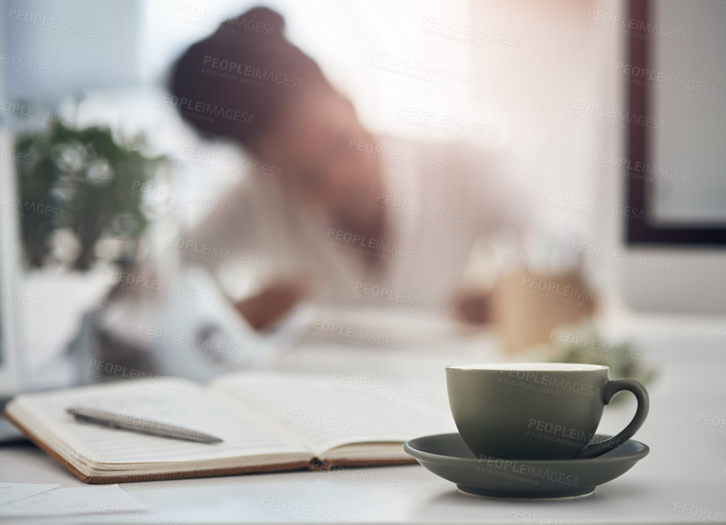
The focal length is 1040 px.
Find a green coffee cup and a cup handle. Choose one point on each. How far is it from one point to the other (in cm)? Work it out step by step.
Green coffee cup: pixel (537, 408), depth ≈ 63.0 cm
Cup handle: pixel (631, 426), depth ≈ 64.8 cm
Difference across the image ≈ 6.3 cm
Depth difference = 64.8 - 63.0 = 1.8 cm
Straight-line distance = √(difference across the image² + depth difference²) = √(6.3² + 1.8²) = 6.6 cm
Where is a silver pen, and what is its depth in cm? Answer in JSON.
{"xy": [139, 424], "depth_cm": 79.8}
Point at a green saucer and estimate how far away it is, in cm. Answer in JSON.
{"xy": [521, 472], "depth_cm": 61.9}
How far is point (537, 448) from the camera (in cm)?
63.6
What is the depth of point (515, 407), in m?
0.634
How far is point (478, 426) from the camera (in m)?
0.647
